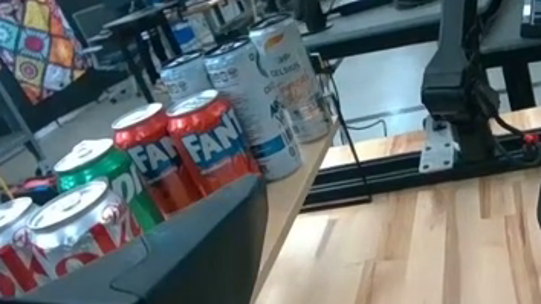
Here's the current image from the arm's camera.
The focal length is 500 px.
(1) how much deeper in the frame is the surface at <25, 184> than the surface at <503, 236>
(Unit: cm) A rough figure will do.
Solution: 264 cm
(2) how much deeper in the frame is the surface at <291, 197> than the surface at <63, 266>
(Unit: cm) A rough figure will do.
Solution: 16 cm
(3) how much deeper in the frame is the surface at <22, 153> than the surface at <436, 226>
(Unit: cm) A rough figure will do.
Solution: 379 cm
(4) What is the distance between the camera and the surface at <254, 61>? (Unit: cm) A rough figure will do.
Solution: 52 cm
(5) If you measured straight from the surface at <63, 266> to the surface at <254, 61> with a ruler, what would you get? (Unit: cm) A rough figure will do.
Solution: 26 cm
